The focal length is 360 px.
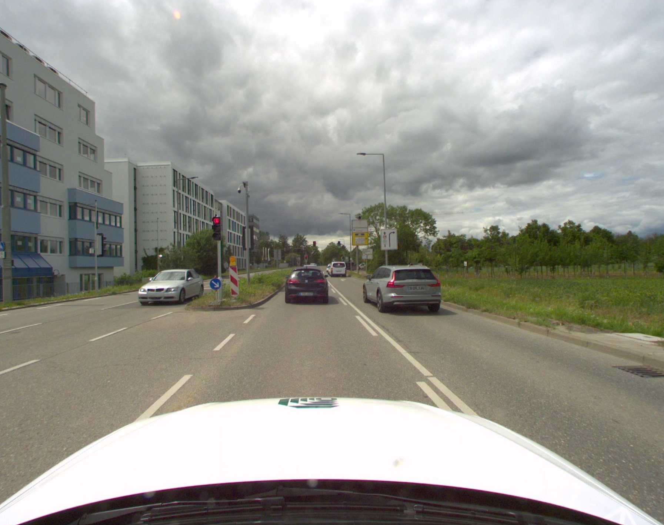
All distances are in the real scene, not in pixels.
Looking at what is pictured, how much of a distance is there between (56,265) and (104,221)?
841 cm

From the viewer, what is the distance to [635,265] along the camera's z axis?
49.9 m

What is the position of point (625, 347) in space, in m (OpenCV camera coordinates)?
(4.53, 1.31, 6.01)

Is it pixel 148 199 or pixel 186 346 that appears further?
pixel 148 199

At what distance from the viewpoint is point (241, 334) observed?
774cm

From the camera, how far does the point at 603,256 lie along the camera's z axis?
125 ft

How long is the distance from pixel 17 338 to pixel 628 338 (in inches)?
485

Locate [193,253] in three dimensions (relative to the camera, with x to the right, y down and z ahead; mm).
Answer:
(-14069, -883, 35106)

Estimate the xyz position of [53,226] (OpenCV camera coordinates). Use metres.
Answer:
(-27.09, -3.43, 32.65)

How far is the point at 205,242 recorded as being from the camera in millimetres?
40498

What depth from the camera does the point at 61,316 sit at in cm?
1122

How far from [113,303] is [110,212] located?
105 feet

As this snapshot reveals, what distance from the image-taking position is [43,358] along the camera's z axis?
5.82 m

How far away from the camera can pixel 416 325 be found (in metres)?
9.08

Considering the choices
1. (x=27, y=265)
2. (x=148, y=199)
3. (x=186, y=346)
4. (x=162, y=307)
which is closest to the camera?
(x=186, y=346)

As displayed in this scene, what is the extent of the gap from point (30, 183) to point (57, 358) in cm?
3260

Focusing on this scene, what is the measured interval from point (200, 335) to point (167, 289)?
838cm

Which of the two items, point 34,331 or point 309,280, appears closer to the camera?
point 34,331

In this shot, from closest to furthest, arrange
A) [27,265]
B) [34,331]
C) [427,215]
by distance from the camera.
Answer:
1. [34,331]
2. [27,265]
3. [427,215]

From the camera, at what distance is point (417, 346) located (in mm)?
6648

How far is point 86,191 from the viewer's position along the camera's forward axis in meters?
37.7

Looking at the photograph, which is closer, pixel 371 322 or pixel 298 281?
pixel 371 322

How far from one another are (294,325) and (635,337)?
260 inches
